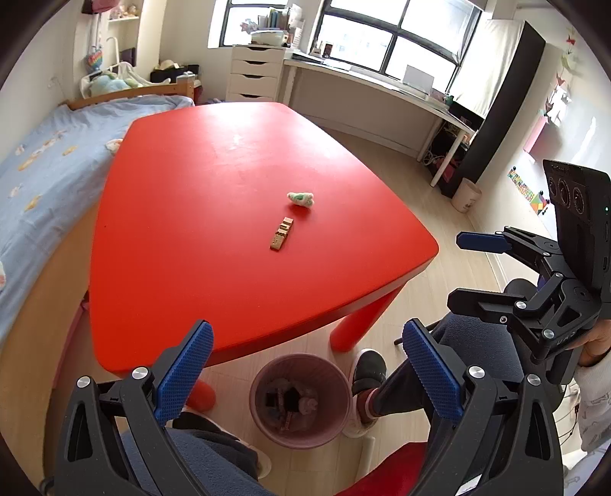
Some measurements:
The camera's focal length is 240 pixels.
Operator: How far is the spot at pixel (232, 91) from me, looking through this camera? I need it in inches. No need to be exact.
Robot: 47
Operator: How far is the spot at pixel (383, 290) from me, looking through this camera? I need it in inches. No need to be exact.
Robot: 12
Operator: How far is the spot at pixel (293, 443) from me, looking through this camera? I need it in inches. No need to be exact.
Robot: 14
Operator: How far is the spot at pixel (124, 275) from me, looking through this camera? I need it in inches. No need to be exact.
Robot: 8
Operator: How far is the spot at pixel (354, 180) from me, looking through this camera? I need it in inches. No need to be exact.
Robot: 17
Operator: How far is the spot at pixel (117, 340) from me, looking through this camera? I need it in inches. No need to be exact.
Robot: 6
